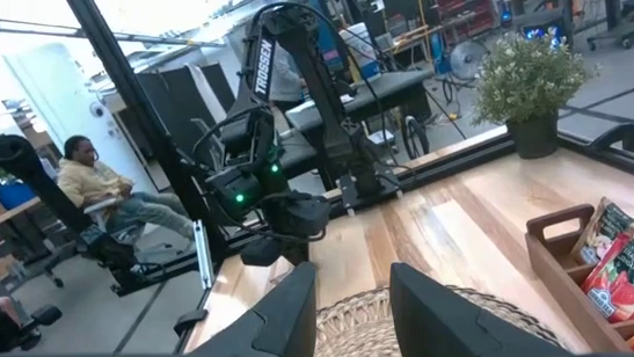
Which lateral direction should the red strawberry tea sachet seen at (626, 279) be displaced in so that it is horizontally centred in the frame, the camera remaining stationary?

left

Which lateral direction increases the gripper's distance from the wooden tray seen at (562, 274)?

left

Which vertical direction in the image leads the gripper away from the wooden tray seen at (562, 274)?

up

